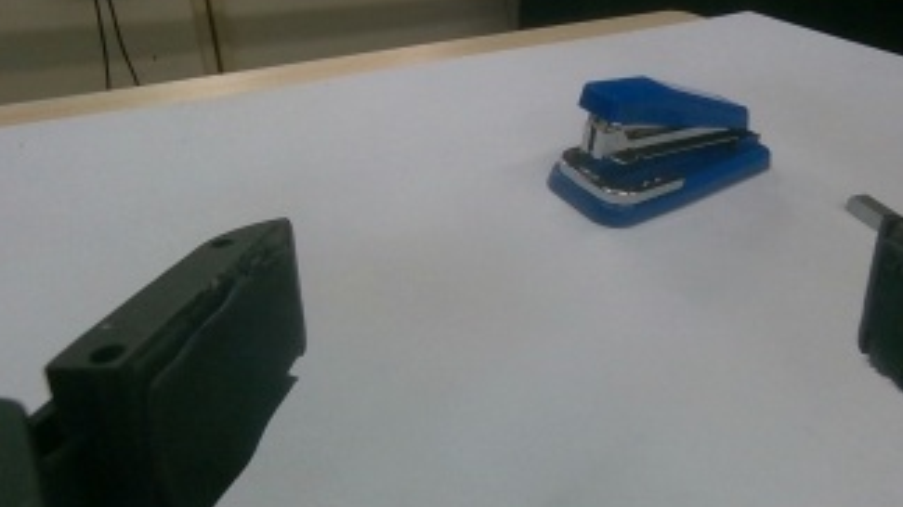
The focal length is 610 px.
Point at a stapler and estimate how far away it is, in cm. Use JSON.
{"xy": [667, 149], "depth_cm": 31.2}
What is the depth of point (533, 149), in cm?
35.7
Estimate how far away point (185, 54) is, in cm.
134.9
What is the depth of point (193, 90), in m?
0.443
